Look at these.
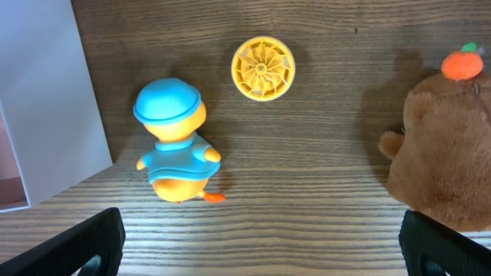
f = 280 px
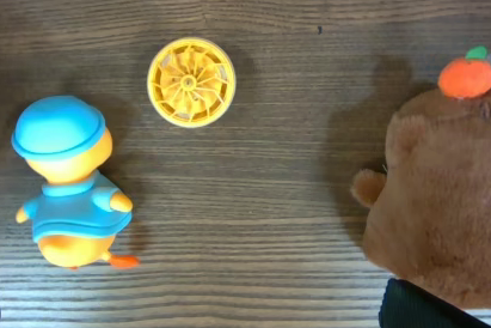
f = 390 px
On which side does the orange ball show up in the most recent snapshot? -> Right
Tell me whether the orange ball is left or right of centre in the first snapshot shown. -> Right
